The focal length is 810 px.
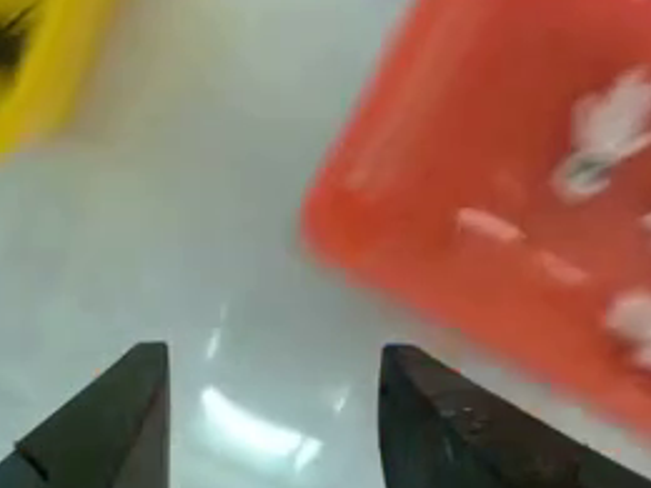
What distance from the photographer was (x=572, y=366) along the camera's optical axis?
7.77 inches

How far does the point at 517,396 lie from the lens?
0.769 feet

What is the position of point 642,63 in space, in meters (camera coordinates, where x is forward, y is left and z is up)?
(0.229, -0.083, 0.048)

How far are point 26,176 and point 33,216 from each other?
0.51 inches

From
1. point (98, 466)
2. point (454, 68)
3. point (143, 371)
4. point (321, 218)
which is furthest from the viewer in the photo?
point (454, 68)

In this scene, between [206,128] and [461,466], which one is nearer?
[461,466]

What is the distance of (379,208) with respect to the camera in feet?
0.746

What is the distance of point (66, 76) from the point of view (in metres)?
0.222

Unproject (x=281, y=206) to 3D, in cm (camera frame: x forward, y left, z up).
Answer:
(24.0, 1.4, 1.1)

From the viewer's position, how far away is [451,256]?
23.2cm

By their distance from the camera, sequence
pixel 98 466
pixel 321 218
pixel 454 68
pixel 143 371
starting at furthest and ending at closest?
pixel 454 68 > pixel 321 218 > pixel 143 371 > pixel 98 466

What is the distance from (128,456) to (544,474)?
37 mm

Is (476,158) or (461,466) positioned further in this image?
(476,158)

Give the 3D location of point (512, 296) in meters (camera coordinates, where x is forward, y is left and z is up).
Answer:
(0.230, -0.050, -0.014)

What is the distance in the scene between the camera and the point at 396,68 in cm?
18.2

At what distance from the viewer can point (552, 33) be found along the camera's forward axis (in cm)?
23.1

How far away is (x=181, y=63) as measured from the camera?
0.800 feet

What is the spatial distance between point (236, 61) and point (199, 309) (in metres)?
0.075

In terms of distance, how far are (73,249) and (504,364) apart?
5.15 inches

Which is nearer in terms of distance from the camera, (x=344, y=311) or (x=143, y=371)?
(x=143, y=371)

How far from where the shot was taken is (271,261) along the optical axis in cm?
24.0

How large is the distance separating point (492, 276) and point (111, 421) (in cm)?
16.6

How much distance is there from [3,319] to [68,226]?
36 mm
